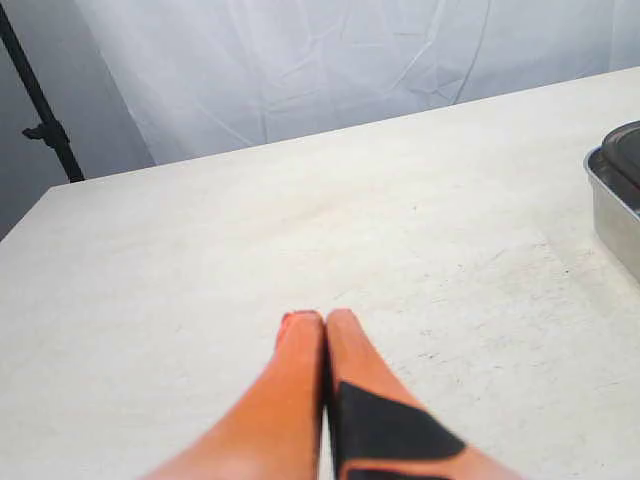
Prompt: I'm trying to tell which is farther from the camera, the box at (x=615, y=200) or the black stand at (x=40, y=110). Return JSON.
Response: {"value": "black stand"}

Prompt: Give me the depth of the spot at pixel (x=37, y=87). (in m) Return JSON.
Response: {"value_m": 0.734}

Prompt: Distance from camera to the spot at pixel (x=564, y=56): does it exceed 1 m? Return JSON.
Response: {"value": false}

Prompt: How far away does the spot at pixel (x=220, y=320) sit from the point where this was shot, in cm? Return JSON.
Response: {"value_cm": 41.9}

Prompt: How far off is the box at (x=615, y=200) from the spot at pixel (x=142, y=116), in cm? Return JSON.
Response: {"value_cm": 67.3}

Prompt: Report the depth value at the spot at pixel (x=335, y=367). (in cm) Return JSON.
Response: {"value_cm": 9.1}

